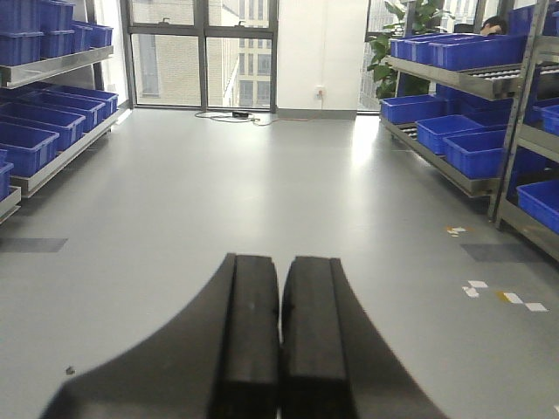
Report the depth value at the surface at (25, 309). Give it in cm.
=> 150 cm
How much distance separates the camera from the surface at (137, 197) (cm)?
=> 247 cm
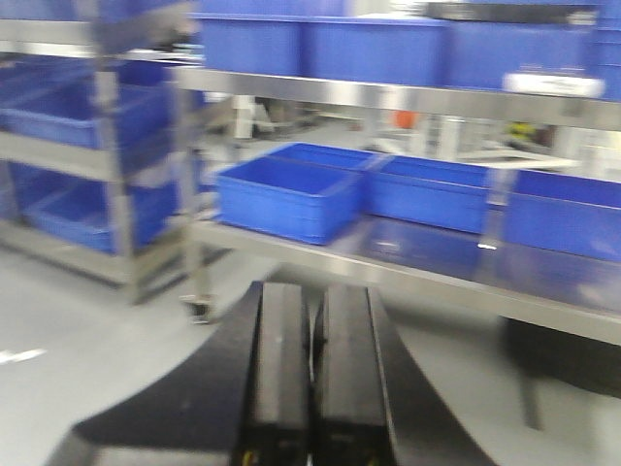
Report the depth value at the surface at (549, 349). Give it in cm.
=> 158 cm
How much distance separates the camera from the surface at (160, 271) (cm)?
=> 203 cm
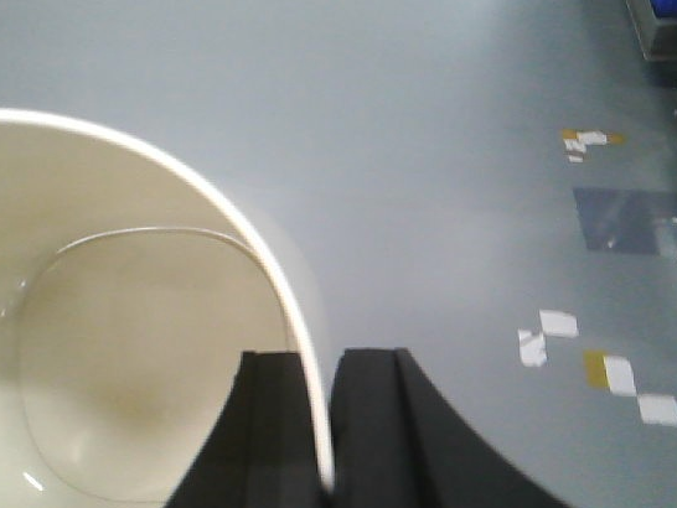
Report the depth value at the surface at (26, 320). Give it in cm.
=> 18 cm
How much distance separates the camera from the surface at (583, 179) (cm)?
=> 144 cm
